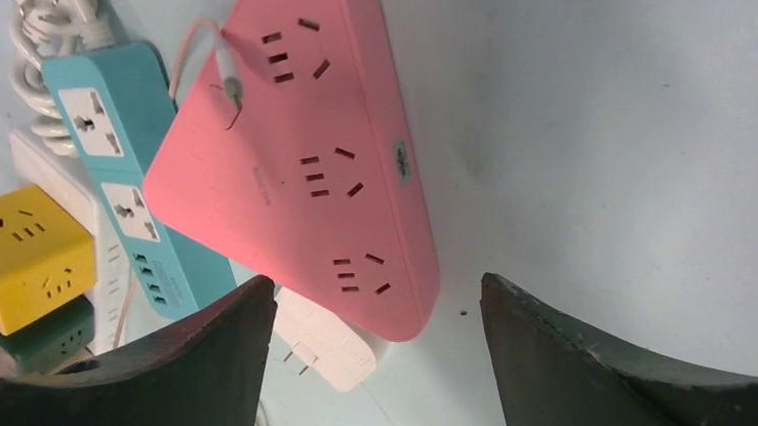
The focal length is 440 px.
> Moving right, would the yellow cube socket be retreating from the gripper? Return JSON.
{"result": false}
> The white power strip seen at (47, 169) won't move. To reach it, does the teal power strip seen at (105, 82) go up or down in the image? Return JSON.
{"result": "down"}
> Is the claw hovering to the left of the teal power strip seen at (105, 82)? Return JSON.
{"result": false}
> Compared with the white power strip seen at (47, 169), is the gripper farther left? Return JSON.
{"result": false}
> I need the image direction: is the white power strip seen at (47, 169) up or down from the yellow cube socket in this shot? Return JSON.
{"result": "up"}
